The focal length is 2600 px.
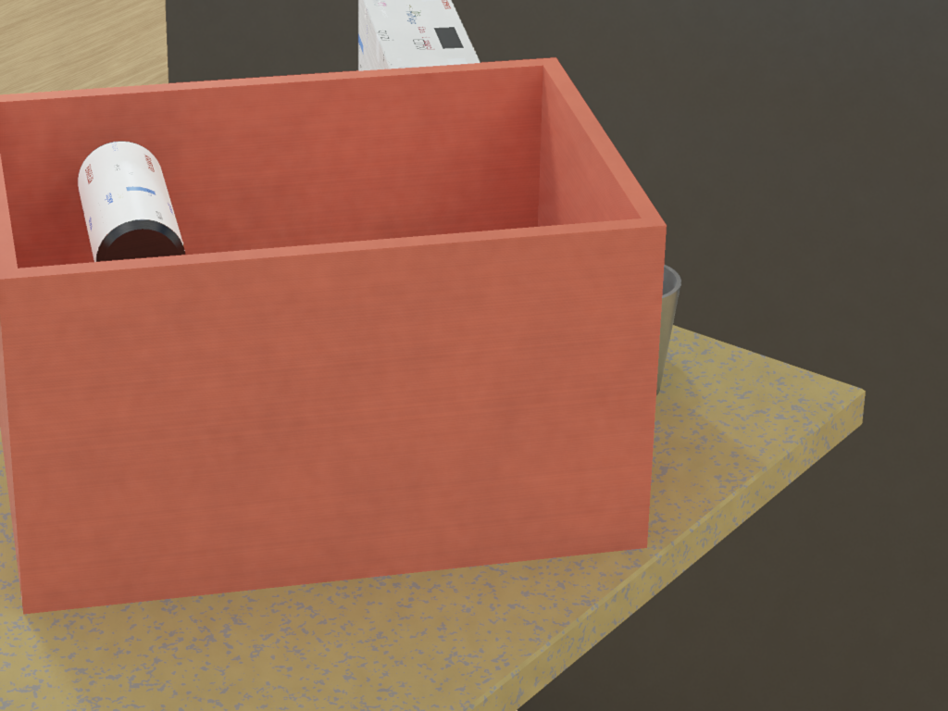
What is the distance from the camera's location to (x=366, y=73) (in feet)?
5.537

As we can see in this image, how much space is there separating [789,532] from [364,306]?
92.1 cm

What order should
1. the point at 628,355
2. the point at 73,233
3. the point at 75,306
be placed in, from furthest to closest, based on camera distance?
the point at 73,233
the point at 628,355
the point at 75,306

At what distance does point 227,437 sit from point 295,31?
1000mm

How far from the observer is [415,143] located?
171.2cm

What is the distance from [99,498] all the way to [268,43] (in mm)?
1035

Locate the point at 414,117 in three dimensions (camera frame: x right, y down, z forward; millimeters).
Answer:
(-39, -156, 1703)

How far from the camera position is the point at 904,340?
2.159 m

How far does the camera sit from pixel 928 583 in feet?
7.354

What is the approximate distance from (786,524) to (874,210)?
1.078ft

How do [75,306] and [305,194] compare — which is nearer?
[75,306]

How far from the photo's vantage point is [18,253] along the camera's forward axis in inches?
66.42

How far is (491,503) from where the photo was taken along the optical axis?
1559 millimetres

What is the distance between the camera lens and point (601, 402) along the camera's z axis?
154.3 centimetres

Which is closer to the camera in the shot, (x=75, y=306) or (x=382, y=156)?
(x=75, y=306)

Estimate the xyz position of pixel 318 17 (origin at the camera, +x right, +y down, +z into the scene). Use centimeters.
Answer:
(-14.5, -31.4, 241.1)

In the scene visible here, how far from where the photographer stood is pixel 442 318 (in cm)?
149.2
